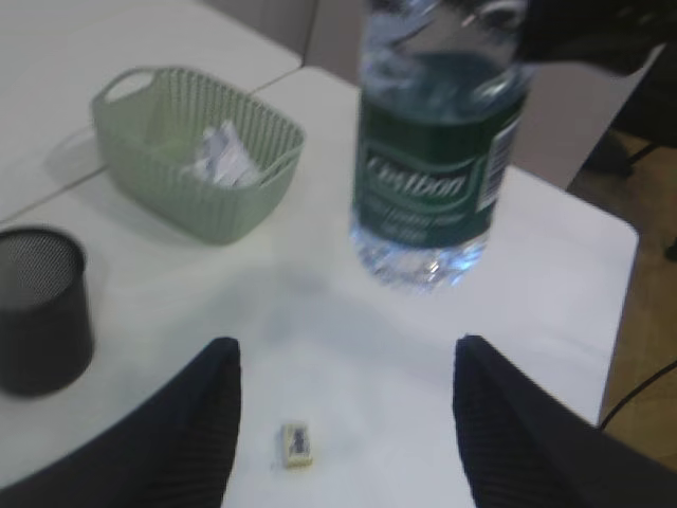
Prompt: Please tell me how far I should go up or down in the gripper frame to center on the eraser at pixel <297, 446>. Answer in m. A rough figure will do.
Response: down 0.24 m

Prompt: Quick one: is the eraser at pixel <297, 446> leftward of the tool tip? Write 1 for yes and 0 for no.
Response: 1

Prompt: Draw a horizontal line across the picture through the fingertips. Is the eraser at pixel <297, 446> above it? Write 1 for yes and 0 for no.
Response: 0

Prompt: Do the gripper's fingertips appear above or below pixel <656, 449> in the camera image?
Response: above

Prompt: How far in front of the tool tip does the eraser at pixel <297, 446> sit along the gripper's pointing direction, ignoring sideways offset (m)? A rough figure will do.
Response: 0.23 m

